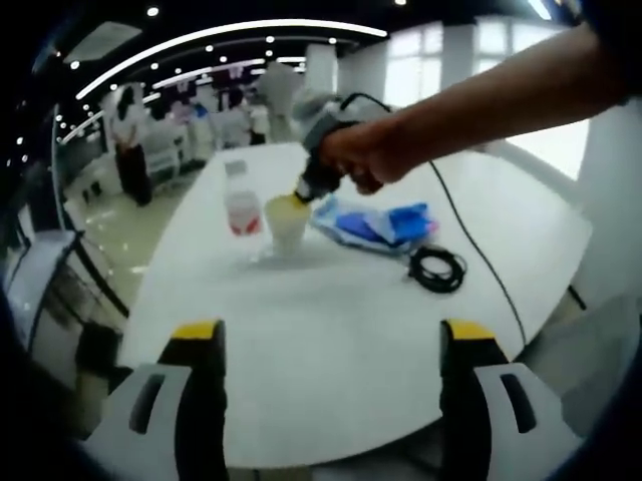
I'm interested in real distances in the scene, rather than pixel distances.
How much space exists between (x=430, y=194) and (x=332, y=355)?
0.548m

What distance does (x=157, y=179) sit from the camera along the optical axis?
2.087 m

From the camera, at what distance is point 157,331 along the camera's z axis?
21.4 centimetres

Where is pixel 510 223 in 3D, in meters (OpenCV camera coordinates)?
(0.578, -0.038, 0.496)

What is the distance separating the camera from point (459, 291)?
0.303m

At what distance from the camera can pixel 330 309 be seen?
0.282 meters

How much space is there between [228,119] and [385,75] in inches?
139.71

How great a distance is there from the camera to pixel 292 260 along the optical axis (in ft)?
1.169

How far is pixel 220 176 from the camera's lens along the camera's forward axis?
0.655 m

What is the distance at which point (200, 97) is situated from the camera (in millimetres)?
2354

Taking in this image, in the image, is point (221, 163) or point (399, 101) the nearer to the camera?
point (221, 163)

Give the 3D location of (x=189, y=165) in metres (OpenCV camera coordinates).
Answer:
(-1.978, -0.994, 2.433)

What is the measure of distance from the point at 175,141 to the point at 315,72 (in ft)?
13.668

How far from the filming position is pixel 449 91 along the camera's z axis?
13.4 cm

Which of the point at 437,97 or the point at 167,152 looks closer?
the point at 437,97

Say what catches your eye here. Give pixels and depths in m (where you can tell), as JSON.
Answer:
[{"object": "coiled black cable", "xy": [436, 269]}, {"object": "pale paper cup", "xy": [286, 225], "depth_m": 0.330}, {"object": "clear water bottle", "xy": [242, 205]}, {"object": "white table", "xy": [331, 331], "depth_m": 0.254}]

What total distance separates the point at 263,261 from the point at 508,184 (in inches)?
48.32

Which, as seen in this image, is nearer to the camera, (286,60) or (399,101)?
(399,101)
